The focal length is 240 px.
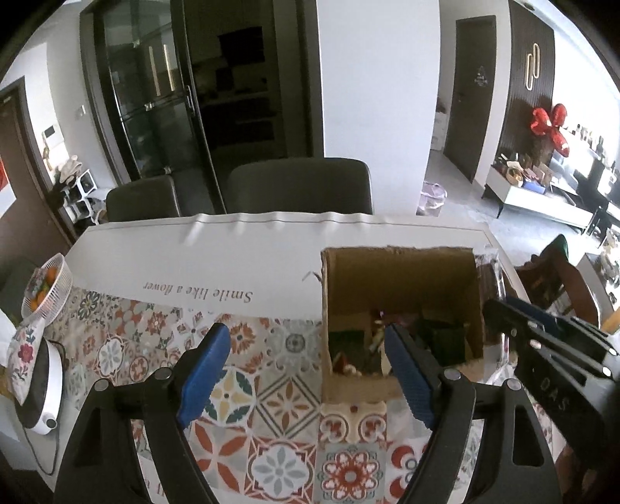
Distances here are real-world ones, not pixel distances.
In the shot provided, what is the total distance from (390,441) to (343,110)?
1256 millimetres

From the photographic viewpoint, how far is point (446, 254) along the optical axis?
0.264 m

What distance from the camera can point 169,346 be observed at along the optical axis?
0.348m

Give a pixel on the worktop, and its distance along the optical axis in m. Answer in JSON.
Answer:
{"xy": [240, 252], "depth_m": 0.498}

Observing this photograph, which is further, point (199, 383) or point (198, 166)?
point (198, 166)

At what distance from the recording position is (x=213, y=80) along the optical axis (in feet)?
3.936

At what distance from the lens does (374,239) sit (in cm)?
50.3

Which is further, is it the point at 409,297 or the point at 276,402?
the point at 409,297

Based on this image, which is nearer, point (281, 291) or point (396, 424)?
point (396, 424)

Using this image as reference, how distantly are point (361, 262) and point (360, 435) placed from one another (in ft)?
0.748

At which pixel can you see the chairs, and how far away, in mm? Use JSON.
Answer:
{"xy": [298, 186], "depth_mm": 575}

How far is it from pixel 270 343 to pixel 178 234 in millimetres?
407

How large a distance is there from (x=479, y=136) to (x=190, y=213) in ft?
9.899

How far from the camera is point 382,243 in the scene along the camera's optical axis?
492 mm

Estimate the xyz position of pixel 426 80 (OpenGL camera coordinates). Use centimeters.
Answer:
(59.1, 90.5, -80.7)

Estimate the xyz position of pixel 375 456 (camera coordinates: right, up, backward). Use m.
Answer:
(0.088, -0.250, -0.224)

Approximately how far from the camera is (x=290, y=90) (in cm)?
107.8

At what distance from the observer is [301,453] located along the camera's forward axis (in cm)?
23.7

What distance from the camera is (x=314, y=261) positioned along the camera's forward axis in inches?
18.41
